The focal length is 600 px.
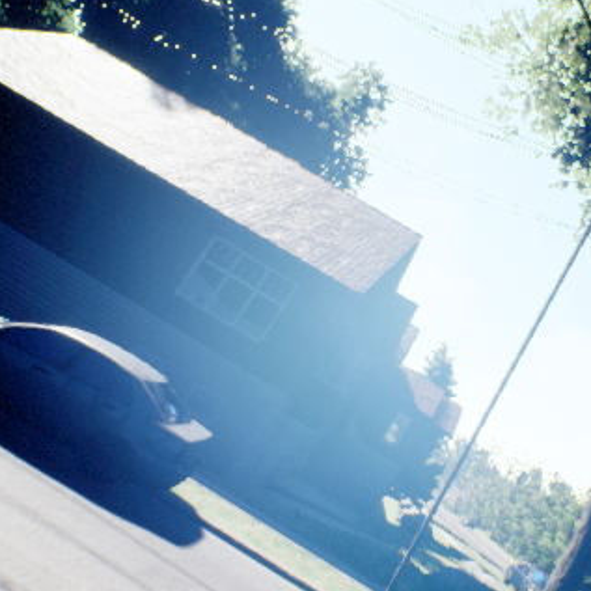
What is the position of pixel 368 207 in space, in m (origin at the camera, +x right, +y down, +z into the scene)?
(3.00, -3.37, 23.23)

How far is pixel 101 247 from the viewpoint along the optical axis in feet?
61.3

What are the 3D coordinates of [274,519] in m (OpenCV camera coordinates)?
(-0.34, 4.85, 13.00)

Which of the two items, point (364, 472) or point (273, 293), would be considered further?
point (364, 472)

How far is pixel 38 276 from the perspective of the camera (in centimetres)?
1867

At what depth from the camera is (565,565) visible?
12.7 meters

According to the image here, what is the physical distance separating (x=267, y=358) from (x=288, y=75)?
29758 millimetres

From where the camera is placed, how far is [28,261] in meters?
18.8

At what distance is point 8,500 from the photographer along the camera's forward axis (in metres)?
6.93

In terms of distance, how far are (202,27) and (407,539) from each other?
35187 millimetres

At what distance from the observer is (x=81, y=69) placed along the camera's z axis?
77.7 feet

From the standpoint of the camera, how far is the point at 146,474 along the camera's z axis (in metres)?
9.26

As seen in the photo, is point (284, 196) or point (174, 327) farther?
point (284, 196)

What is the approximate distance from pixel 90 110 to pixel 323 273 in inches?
372

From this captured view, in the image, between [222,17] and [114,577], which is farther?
[222,17]

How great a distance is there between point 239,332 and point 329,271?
3078 mm

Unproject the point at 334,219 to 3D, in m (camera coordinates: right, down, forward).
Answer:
(1.54, -2.62, 21.00)

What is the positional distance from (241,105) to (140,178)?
26701mm

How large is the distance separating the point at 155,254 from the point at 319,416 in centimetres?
706

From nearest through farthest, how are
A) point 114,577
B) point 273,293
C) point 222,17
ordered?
point 114,577 → point 273,293 → point 222,17

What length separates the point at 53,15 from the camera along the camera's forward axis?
4527 cm

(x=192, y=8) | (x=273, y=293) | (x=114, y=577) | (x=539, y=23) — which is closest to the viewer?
(x=114, y=577)

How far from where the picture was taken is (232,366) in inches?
680
